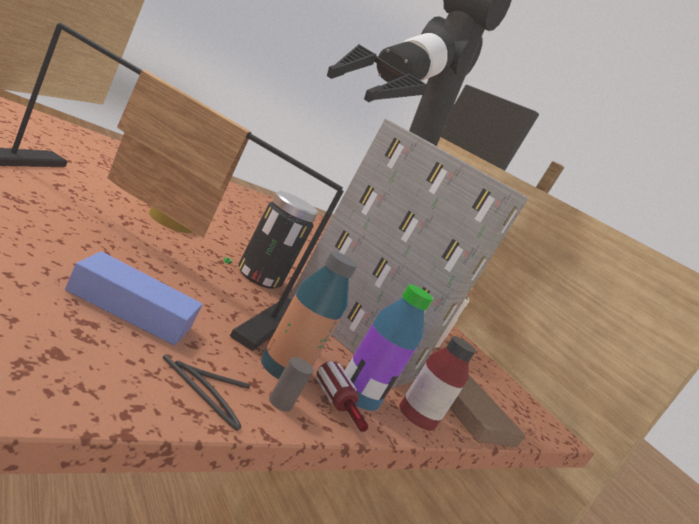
* **the block at pixel (134, 297) z-depth:** 50.3 cm
* **the spot at (230, 135) depth (from camera):** 62.4 cm
* **depth offset the jar at pixel (278, 240) relative to the bottle at pixel (311, 315):** 19.0 cm
* **range to the spot at (211, 151):** 63.1 cm
* **farther of the spot at (195, 100) and the spot at (556, 177):** The spot at (556, 177)
* **shallower of the spot at (4, 158) and the spot at (85, 368):** The spot at (85, 368)
* **depth to the spot at (431, 65):** 85.9 cm
